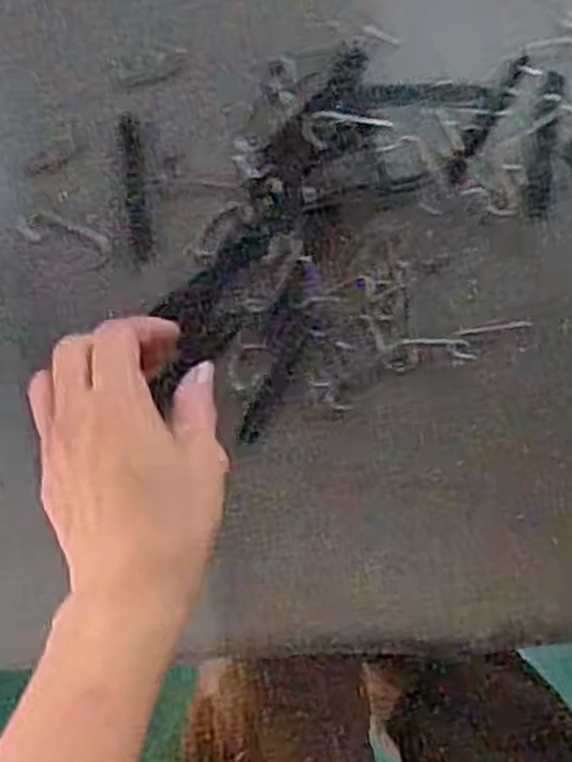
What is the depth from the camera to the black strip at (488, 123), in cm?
41.2
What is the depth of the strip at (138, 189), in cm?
42.1
